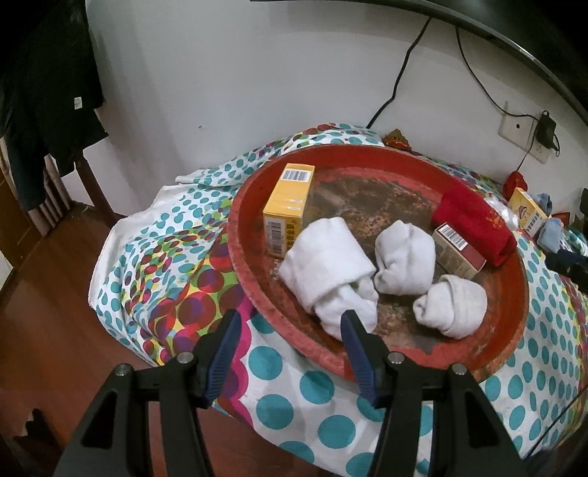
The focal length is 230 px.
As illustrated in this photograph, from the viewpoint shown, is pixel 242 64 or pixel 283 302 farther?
pixel 242 64

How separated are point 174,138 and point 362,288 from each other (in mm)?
729

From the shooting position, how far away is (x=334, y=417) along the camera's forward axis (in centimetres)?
11.4

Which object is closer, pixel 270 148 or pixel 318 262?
pixel 318 262

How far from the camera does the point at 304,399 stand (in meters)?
0.12

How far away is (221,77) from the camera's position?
1.334ft

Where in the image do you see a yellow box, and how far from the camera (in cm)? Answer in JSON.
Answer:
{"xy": [289, 206], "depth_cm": 17.2}

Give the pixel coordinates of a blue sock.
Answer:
(551, 229)

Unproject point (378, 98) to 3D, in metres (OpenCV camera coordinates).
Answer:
(0.177, -0.309, 0.347)

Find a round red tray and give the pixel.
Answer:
(250,272)

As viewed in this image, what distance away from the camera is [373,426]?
10.5cm

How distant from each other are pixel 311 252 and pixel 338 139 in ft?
0.92

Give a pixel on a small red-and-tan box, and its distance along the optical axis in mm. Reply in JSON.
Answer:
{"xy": [458, 251], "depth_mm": 170}

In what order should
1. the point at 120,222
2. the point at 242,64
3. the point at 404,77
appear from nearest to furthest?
the point at 404,77, the point at 242,64, the point at 120,222

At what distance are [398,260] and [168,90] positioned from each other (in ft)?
2.34

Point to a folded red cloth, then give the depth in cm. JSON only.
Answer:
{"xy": [474, 228], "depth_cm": 18.6}

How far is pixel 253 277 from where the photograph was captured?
5.63 inches

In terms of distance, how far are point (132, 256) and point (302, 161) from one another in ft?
1.14

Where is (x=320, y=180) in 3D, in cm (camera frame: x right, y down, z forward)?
(4.2, -9.9, 29.4)

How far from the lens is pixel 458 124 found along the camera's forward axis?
306mm

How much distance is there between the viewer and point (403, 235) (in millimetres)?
162

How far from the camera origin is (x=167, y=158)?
2.162 feet
